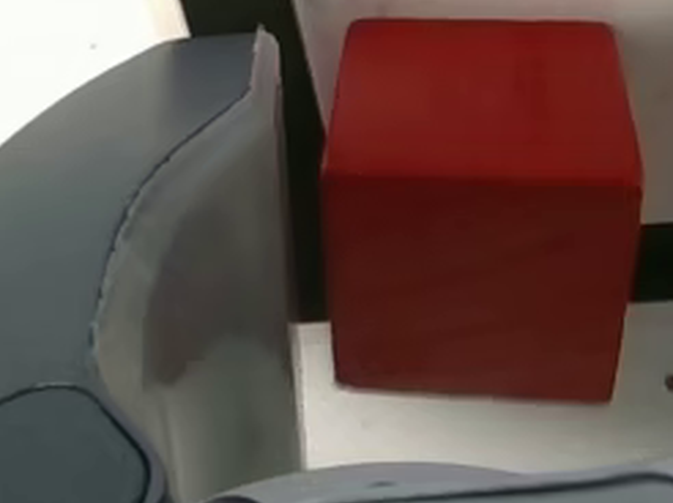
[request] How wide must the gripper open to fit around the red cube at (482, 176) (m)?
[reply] The red cube at (482, 176) has a width of 0.039 m.
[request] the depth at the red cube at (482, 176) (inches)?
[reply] The red cube at (482, 176) appears at a camera distance of 5.2 in.
